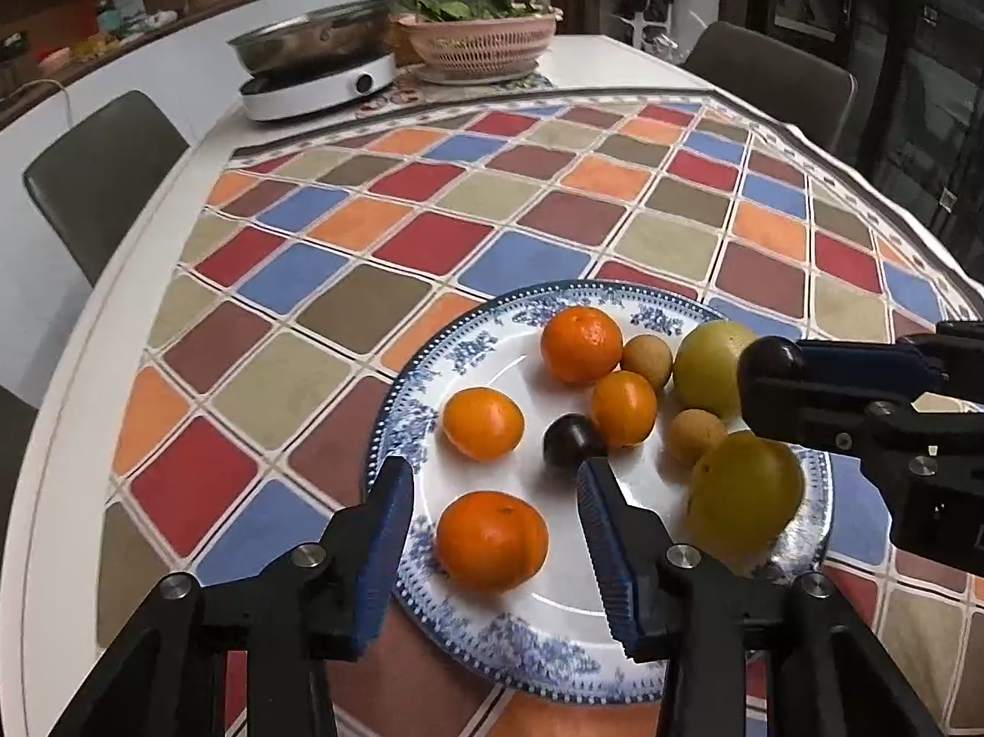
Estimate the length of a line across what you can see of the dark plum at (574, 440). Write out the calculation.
Real size ≈ 2.4 cm
Edges: (544, 458), (595, 429)
Size in the image = √((595 − 544)² + (458 − 429)²) = 59 px
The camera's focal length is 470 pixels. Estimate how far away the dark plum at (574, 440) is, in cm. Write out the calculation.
Distance = focal length × real size ÷ size in the image = 470 × 2.4 ÷ 59 = 19.1 cm
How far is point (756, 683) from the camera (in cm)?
12.8
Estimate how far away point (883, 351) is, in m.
0.108
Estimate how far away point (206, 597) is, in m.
0.066
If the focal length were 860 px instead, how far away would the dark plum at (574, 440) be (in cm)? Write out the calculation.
Distance = focal length × real size ÷ size in the image = 860 × 2.4 ÷ 59 = 35.0 cm
